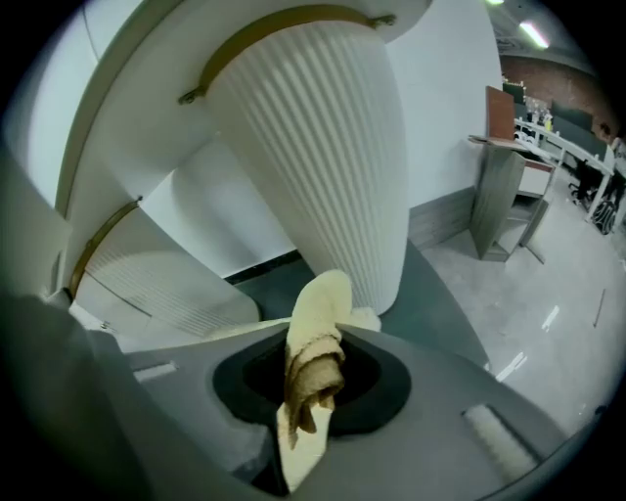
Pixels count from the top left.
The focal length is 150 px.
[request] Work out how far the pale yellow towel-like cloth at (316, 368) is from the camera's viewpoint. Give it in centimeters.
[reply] Roughly 7.1cm from the viewpoint.
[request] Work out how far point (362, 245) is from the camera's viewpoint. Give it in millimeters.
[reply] Roughly 229mm from the viewpoint.
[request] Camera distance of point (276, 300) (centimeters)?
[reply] I'd say 73.4cm.
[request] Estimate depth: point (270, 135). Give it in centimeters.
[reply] It's roughly 11.9cm from the lens.
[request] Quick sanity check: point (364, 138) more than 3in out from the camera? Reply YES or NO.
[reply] YES
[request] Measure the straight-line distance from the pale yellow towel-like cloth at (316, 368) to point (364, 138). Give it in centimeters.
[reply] I get 18.9cm.
